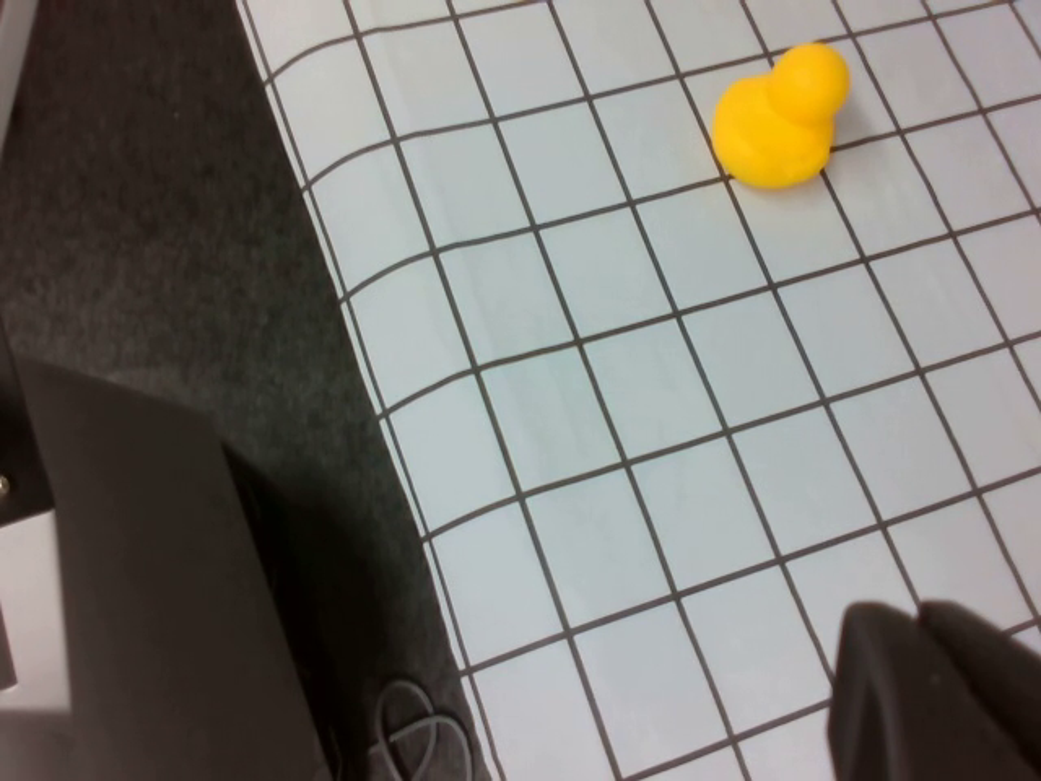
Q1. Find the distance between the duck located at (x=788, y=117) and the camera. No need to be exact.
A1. 15in

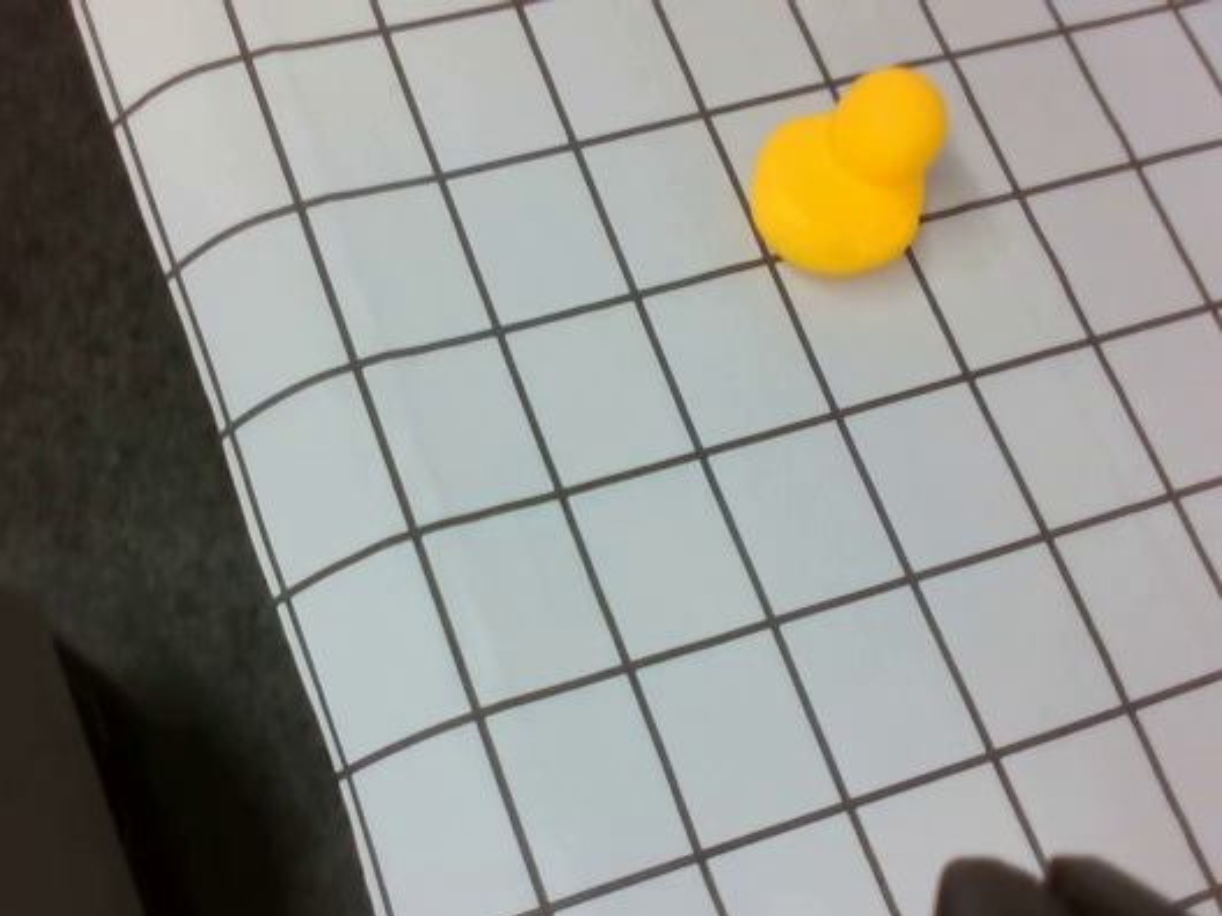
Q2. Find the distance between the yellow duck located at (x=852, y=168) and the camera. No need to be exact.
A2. 15in

